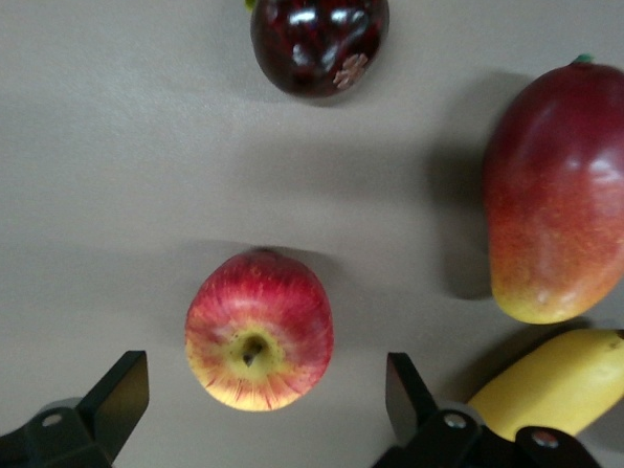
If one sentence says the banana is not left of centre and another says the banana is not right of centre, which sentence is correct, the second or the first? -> the first
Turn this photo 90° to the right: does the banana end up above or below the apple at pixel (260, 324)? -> below
